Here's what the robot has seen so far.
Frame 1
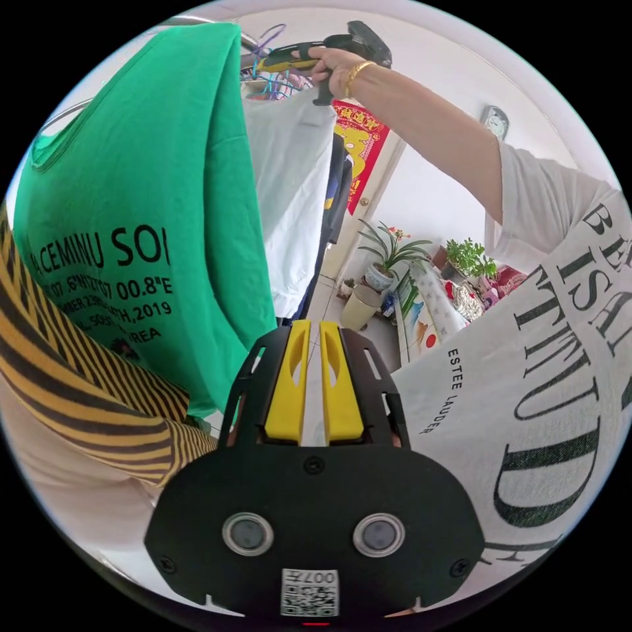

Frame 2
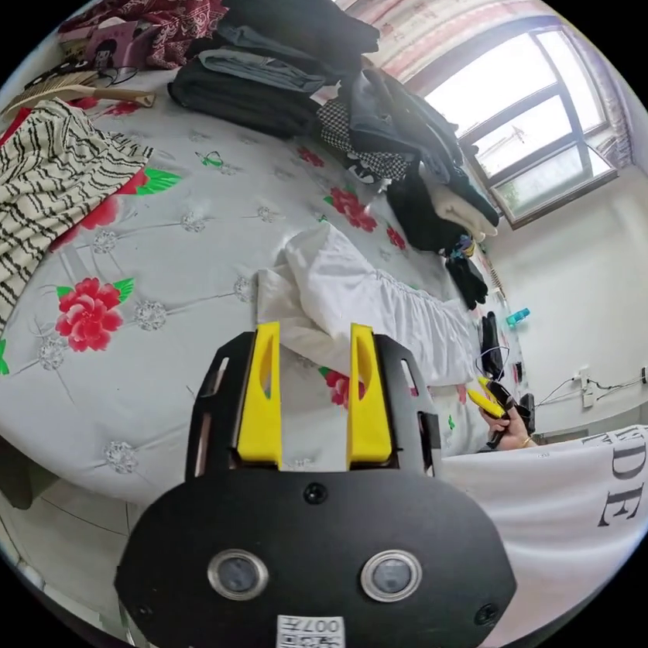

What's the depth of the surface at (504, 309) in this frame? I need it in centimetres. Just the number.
156
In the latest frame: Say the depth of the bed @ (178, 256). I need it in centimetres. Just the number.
21
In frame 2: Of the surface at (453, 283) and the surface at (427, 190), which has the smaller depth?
surface at (427, 190)
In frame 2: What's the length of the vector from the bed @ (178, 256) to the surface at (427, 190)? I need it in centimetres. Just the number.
71
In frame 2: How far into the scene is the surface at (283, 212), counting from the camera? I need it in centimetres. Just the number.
32
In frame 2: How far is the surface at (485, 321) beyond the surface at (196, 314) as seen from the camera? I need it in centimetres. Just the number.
54
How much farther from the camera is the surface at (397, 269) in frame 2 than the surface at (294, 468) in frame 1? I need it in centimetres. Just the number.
44
